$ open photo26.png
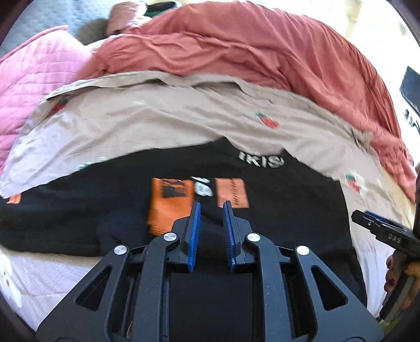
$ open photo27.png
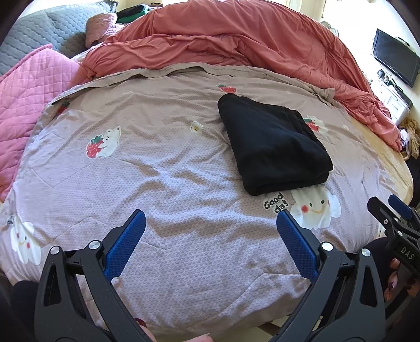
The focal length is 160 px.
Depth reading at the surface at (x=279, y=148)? 25.0cm
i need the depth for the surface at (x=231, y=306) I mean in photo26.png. 12.0cm
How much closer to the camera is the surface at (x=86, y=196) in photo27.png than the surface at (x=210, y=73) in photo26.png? 20.3cm
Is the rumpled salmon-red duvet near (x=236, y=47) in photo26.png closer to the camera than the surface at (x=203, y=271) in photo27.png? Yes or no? no
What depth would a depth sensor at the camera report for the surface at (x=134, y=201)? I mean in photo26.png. 18.5cm
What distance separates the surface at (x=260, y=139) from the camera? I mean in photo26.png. 32.1cm
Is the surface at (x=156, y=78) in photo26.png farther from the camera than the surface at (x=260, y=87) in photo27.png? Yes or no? no
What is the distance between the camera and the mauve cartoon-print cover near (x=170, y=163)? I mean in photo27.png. 27.7cm
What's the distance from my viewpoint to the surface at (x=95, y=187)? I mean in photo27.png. 23.1cm
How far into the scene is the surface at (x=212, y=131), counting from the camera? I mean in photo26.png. 29.9cm
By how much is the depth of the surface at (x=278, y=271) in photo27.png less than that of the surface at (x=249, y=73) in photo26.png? 30.1cm
